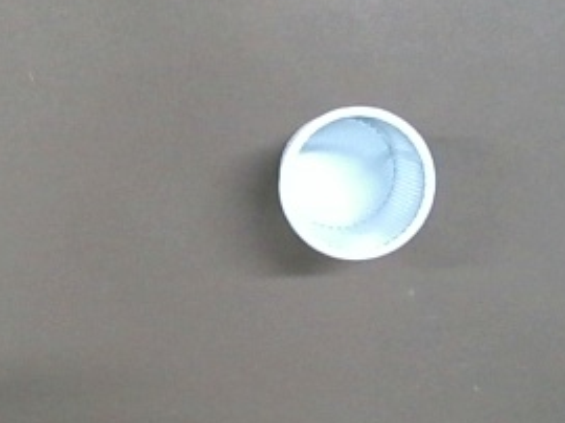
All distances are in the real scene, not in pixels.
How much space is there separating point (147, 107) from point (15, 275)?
155 mm

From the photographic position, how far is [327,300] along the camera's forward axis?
1.932 ft

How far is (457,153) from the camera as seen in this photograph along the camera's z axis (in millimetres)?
584

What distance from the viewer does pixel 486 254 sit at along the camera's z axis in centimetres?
59.4

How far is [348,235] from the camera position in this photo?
1.765 ft

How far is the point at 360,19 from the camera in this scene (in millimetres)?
570

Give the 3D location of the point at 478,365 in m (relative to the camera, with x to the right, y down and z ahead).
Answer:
(0.140, 0.112, 0.602)

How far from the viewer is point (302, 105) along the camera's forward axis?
0.573 meters

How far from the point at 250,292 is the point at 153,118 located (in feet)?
0.465

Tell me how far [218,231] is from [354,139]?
11.4cm

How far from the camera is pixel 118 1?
1.824 feet

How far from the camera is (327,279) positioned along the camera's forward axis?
58.7 cm

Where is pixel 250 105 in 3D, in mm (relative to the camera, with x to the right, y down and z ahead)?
(-24, -74, 570)

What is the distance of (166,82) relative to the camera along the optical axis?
0.564 meters

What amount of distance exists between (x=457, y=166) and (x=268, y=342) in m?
0.182

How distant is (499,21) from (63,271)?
35.0 centimetres

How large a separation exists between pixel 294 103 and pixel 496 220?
0.166 m

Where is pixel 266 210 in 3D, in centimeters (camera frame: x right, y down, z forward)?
(-1.2, -0.1, 57.9)
